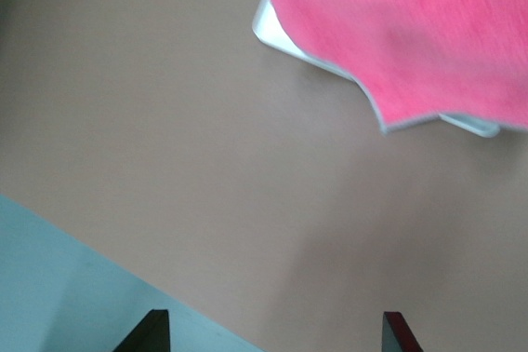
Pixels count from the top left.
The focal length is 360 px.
[request] how to center the jaws on the pink towel at column 484, row 36? left or right, up or down, how much
Roughly is fine. Reply in plain English.
[reply] To center the pink towel at column 484, row 36 on the tool axis, the gripper moves 11 cm right and 14 cm up.
[request] Going 3 cm along the direction the fingers point: short of the pink towel at column 484, row 36 still? Reply YES or NO.
[reply] YES
